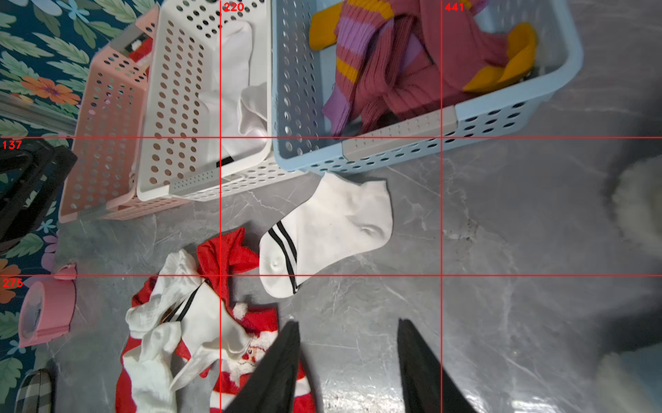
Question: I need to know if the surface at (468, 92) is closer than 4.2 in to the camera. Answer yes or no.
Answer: No.

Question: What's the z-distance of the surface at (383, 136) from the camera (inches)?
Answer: Approx. 6.4 in.

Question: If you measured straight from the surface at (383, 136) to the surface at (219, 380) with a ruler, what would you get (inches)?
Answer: Approx. 12.2 in.

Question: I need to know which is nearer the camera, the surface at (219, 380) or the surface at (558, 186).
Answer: The surface at (558, 186).

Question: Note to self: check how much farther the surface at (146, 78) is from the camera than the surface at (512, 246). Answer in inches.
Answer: Approx. 11.0 in.

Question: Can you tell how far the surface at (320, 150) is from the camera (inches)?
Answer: Approx. 7.3 in.

